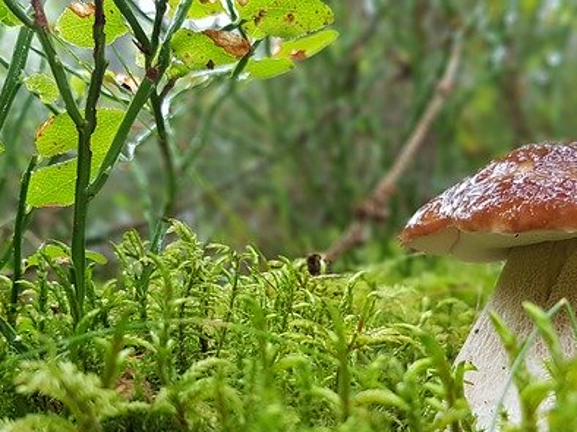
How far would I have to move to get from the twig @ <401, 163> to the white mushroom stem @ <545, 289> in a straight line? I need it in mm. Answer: 302 mm
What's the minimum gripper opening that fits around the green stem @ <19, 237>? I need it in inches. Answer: 0.1 in
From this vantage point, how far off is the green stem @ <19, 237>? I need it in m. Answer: 0.349 m
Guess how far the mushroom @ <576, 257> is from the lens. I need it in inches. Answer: 15.0 in
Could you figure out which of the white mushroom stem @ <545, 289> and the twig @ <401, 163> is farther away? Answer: the twig
